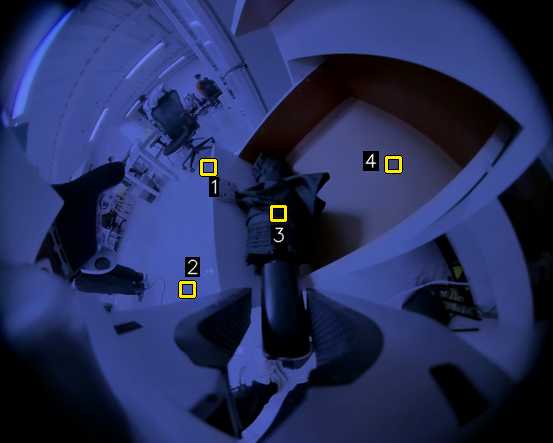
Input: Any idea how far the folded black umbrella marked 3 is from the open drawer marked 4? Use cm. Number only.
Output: 18.0
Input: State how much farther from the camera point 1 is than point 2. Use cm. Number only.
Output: 57.9
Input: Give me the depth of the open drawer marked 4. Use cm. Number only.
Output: 14.0
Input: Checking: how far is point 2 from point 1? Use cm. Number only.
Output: 134.4
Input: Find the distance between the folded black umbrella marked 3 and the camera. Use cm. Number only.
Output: 13.5
